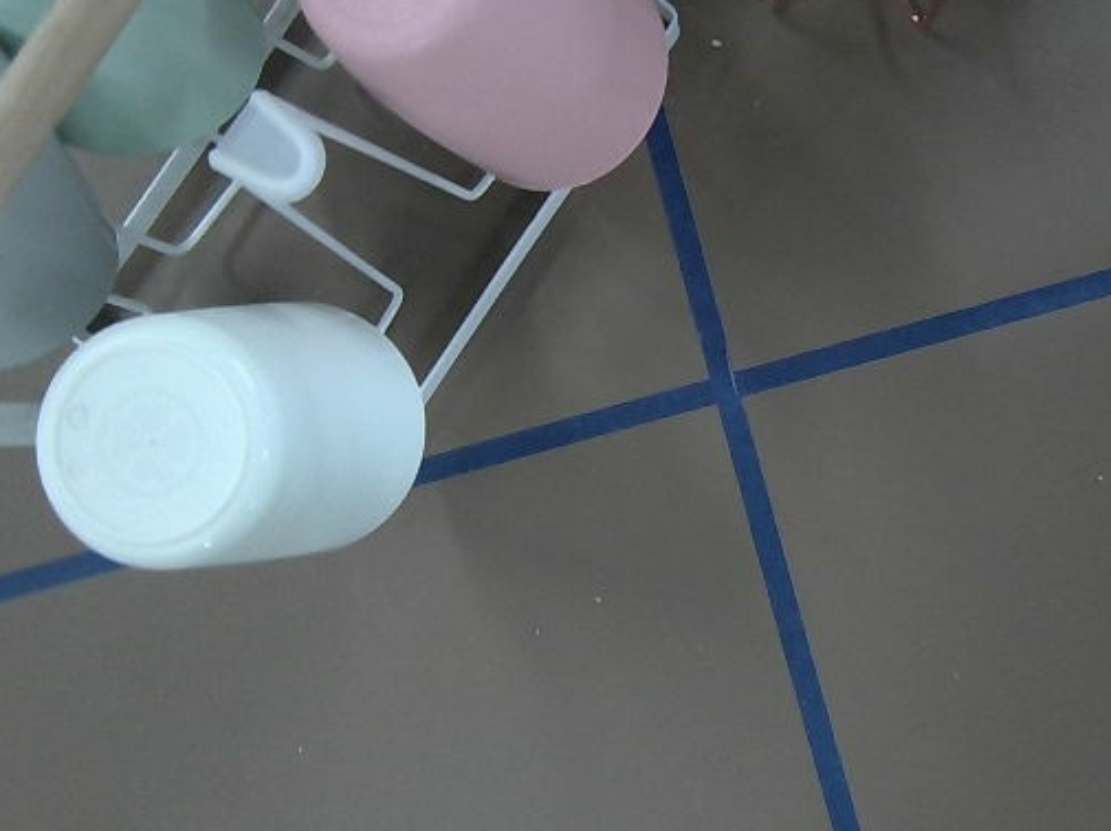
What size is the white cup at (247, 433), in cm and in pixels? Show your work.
Real span: about 9.9 cm
Edges: (37, 454), (422, 416)
Span in the image = sqrt((422 - 37)^2 + (454 - 416)^2) = 387 px
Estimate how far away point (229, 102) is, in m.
0.307
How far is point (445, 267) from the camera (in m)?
0.389
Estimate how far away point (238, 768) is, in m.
0.388
